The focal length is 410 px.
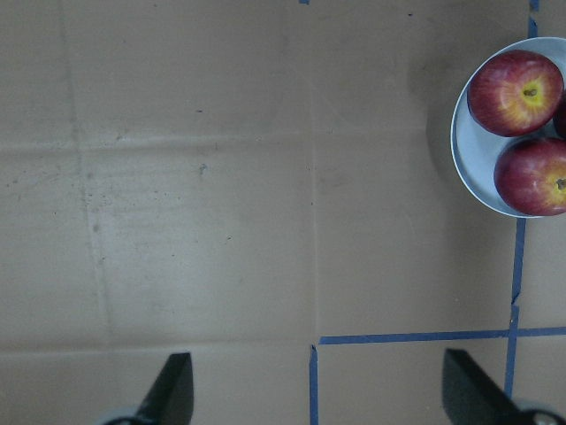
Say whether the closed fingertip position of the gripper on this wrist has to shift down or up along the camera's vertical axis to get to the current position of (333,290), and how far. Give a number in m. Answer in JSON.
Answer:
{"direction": "down", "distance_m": 0.032}

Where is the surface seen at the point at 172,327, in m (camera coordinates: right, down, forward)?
(-0.130, 0.133, 0.477)

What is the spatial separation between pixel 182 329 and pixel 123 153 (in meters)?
0.210

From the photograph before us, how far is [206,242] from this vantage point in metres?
0.460

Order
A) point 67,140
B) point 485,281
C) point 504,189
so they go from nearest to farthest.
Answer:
1. point 504,189
2. point 67,140
3. point 485,281

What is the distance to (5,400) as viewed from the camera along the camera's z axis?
1.620 ft

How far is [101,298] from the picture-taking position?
18.54 inches

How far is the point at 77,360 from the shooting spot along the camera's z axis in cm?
48.4

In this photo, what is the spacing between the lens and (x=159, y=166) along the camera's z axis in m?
0.446

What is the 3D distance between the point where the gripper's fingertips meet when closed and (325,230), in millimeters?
302

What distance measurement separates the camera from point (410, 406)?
49.5 centimetres

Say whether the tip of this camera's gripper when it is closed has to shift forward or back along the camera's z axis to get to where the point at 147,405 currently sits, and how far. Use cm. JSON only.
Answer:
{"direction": "back", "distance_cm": 4.9}

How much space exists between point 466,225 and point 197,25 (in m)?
0.358

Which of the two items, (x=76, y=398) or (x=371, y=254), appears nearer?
(x=371, y=254)

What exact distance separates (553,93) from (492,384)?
0.343 meters

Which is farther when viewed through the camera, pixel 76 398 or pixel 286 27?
pixel 76 398

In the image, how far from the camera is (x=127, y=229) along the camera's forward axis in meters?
0.457

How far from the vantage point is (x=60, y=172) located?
1.463 ft

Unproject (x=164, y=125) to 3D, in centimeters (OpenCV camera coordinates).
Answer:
(-12.9, -9.3, 43.8)

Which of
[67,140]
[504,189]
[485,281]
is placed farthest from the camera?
[485,281]

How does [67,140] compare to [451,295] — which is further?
[451,295]

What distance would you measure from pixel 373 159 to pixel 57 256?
368 mm

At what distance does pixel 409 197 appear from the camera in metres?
0.452

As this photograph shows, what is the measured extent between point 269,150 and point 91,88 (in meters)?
0.197

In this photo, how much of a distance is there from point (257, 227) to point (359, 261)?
12.1cm

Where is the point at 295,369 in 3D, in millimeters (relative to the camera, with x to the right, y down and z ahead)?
(13, 186, 486)

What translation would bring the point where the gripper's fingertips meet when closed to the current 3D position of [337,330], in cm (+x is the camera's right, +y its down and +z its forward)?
(4.9, 8.0, 31.8)
